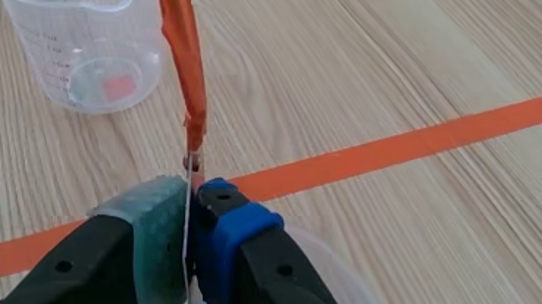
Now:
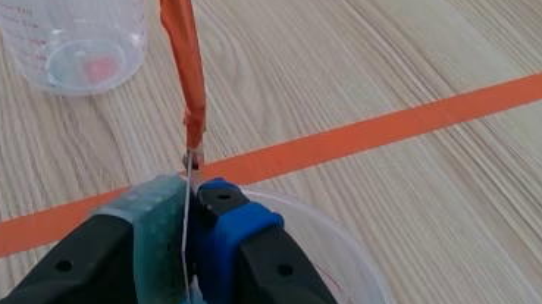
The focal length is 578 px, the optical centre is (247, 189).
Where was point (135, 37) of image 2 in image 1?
[154, 56]
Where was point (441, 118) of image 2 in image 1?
[445, 140]
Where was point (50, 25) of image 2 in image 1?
[71, 44]
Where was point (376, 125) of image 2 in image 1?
[382, 146]
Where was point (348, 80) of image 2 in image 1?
[356, 101]
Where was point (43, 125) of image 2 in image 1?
[64, 141]
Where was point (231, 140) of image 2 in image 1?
[242, 158]
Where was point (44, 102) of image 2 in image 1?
[66, 118]
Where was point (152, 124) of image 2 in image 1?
[167, 142]
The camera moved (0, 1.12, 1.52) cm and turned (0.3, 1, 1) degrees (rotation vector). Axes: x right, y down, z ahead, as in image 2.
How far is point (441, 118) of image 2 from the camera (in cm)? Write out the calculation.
Same point in image 1: (445, 140)
Lens distortion: small
Corrected for the turn = (445, 140) rotated by (-0.3, -1, -1) degrees = (433, 140)
Disparity in y = 140 - 118 = 22 px
Pixels from centre = 140 - 189 = -49 px
Depth = (focal length * move down - pixels from centre * move ahead) / disparity = (578 * 1.12 - (-49) * 1.52) / 22 = (647.36 - (-74.48)) / 22 = 721.84 / 22 = 32.8 cm
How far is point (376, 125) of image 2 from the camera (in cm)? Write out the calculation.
Same point in image 1: (382, 146)
Lens distortion: small
Corrected for the turn = (382, 146) rotated by (-0.3, -1, -1) degrees = (371, 147)
Disparity in y = 147 - 125 = 22 px
Pixels from centre = 147 - 189 = -42 px
Depth = (focal length * move down - pixels from centre * move ahead) / disparity = (578 * 1.12 - (-42) * 1.52) / 22 = (647.36 - (-63.84)) / 22 = 711.2 / 22 = 32.3 cm
